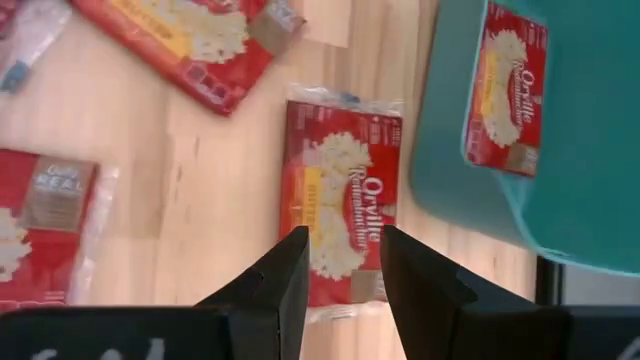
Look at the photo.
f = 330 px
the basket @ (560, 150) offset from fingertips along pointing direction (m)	0.224
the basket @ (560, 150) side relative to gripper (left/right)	right
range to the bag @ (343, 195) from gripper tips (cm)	14.9
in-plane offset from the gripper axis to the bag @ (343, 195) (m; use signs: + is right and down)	(0.008, 0.046)
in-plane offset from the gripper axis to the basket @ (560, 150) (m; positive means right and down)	(0.235, 0.031)
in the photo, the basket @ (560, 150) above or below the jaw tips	above
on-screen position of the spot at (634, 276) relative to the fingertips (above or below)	below
